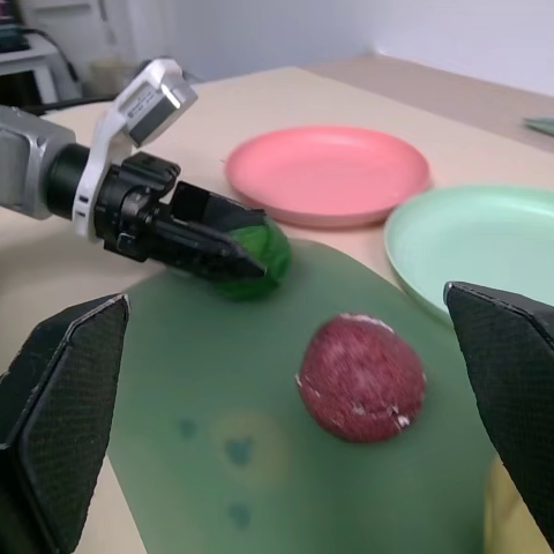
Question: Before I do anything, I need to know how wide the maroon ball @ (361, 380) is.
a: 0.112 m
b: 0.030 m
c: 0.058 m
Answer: c

